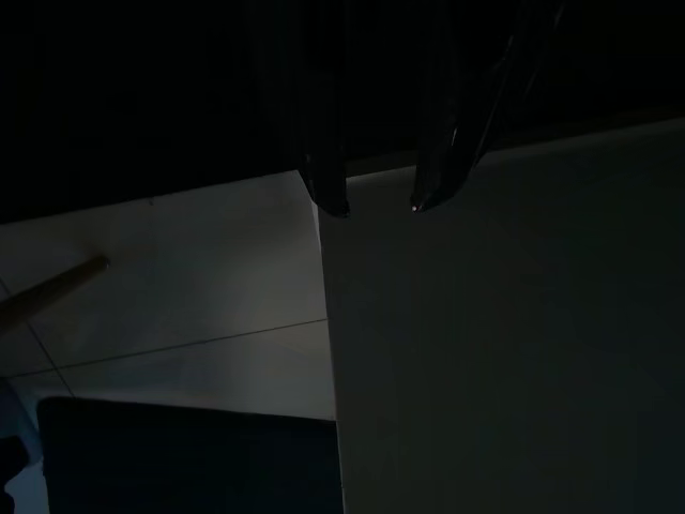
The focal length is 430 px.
**Question:** Need the closer of the spot at (401, 324) and the spot at (142, 200) to the camera.
**Answer:** spot at (401, 324)

**Question:** how far away is the spot at (71, 357) from the camera in this shot
Measure in inches. Roughly is fine. Number only.
**Answer:** 31

**Question:** Report the depth value at the spot at (183, 382). Measure in inches. Roughly is fine. Number only.
**Answer:** 32

**Question:** How distant is the spot at (71, 357) from the spot at (401, 324)? Measure in inches. Roughly is fine. Number only.
**Answer:** 30

